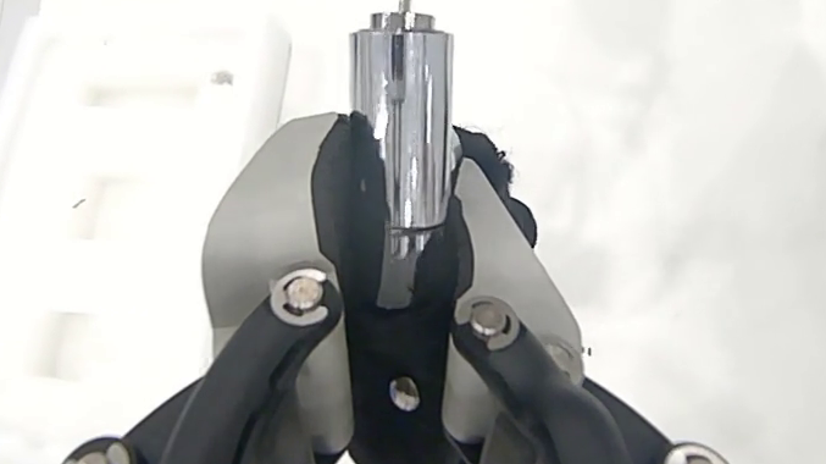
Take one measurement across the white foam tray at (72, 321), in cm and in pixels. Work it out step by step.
Actual span ≈ 28.7 cm
Edges: (34, 463), (159, 31)
Span in the image = √((159 − 34)² + (463 − 31)²) = 450 px
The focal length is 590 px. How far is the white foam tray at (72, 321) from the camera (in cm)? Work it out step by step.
Depth = focal length × actual span ÷ span in the image = 590 × 28.7 ÷ 450 = 37.6 cm
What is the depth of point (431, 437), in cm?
11.0
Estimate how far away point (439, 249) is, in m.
0.108
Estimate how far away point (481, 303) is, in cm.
9.1
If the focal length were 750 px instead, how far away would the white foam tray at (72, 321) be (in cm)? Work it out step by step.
Depth = focal length × actual span ÷ span in the image = 750 × 28.7 ÷ 450 = 47.8 cm
